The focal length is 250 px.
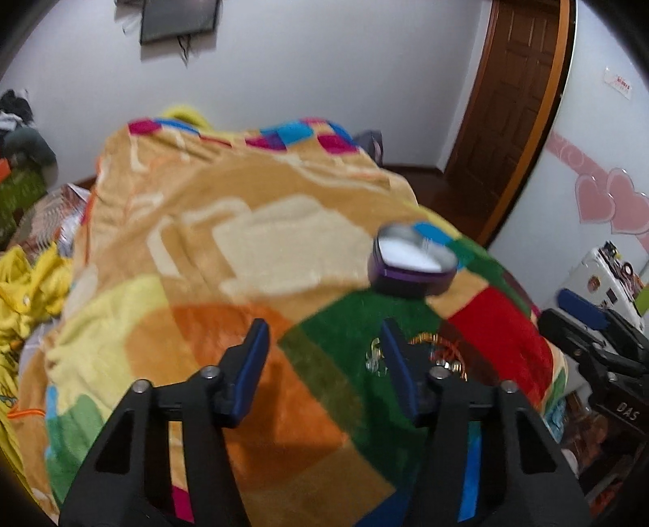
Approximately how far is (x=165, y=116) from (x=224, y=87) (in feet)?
1.179

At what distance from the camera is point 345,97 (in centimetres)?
129.7

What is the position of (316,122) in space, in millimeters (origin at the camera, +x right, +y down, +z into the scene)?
(-28, -455, 725)

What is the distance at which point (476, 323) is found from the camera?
0.220 m

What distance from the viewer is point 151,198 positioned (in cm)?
35.9

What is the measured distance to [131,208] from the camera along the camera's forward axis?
0.356 metres

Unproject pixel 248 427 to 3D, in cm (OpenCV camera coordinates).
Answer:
(-4.3, 9.4, 11.4)

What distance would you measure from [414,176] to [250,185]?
1932 millimetres

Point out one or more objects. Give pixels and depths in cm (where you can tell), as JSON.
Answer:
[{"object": "brown door", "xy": [508, 100], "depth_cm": 114.7}, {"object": "heart-shaped purple box", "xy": [411, 262]}, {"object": "patchwork blanket", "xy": [244, 251], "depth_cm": 26.4}]

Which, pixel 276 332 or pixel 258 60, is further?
pixel 258 60

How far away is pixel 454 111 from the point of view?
1.621 metres

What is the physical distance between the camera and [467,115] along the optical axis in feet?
5.060

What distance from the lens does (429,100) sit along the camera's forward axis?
4.880 feet

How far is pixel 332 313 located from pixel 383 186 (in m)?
0.420

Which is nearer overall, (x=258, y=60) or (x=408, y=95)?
(x=258, y=60)

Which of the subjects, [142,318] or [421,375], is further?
[142,318]

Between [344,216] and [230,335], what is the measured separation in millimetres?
225

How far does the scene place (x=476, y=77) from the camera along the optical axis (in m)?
1.304
